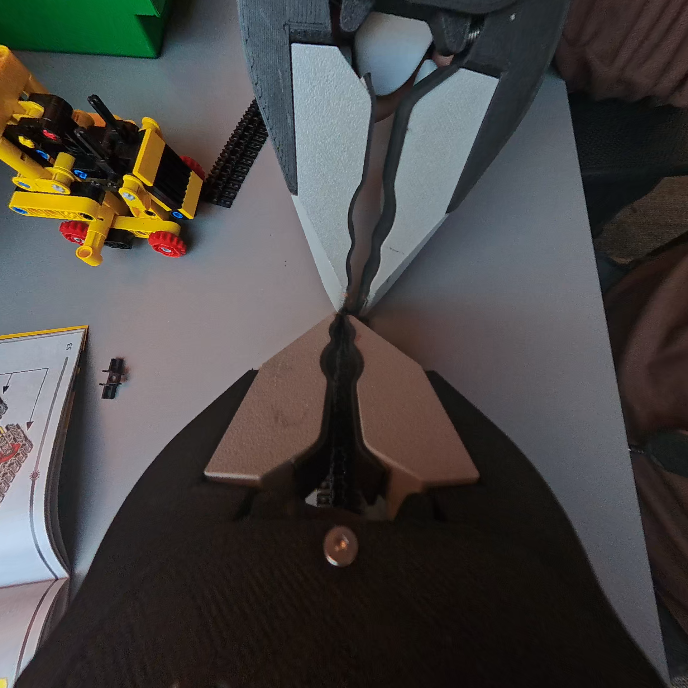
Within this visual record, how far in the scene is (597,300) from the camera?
166mm

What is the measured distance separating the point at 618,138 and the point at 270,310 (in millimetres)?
322

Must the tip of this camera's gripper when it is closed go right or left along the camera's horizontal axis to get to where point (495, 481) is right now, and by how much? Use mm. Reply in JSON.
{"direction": "right", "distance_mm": 34}

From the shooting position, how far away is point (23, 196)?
134mm

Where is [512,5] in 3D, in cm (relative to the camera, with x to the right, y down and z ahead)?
(4.6, -9.3, 7.9)

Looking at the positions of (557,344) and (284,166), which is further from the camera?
(557,344)

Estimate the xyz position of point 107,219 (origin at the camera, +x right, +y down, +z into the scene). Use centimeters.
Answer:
(-12.5, -6.6, 15.3)

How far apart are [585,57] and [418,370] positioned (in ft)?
0.847

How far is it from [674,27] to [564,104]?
64 millimetres

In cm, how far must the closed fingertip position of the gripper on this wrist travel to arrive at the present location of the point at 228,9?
25.4

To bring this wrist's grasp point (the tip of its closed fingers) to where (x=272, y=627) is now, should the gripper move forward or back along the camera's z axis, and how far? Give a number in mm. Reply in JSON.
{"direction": "back", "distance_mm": 111}

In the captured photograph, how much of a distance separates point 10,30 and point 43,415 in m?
0.255

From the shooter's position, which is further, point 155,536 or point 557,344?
point 557,344

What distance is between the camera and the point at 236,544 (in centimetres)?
5.0

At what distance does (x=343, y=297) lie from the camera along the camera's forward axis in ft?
0.469

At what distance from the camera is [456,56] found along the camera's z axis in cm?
9.3

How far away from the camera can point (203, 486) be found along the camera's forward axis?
2.46 inches

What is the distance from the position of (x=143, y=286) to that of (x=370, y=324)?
5.14 inches

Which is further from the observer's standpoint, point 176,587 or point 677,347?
point 677,347

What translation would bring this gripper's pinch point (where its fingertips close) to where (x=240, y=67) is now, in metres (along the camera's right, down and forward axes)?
(-0.071, -0.177, 0.048)

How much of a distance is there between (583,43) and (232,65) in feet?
0.750

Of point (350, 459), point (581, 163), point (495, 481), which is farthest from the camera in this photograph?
point (581, 163)

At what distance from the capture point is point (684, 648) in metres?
0.248

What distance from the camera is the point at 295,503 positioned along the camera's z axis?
2.87 inches

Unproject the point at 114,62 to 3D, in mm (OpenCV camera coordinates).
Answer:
(-158, -194, 199)

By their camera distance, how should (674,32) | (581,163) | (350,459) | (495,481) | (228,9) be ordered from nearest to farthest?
(495,481), (350,459), (674,32), (228,9), (581,163)

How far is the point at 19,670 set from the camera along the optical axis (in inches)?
4.38
